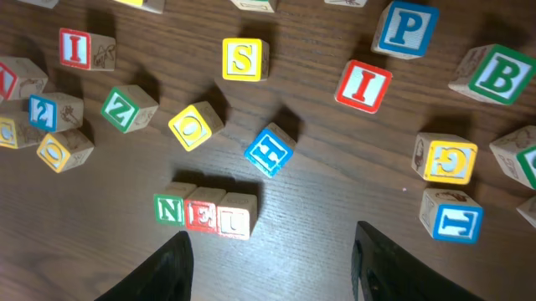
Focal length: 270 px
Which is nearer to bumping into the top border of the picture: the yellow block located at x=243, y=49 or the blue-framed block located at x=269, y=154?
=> the yellow block
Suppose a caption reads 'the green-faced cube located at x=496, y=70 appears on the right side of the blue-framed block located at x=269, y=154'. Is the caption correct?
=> yes
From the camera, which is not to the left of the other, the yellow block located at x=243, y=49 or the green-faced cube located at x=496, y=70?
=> the green-faced cube
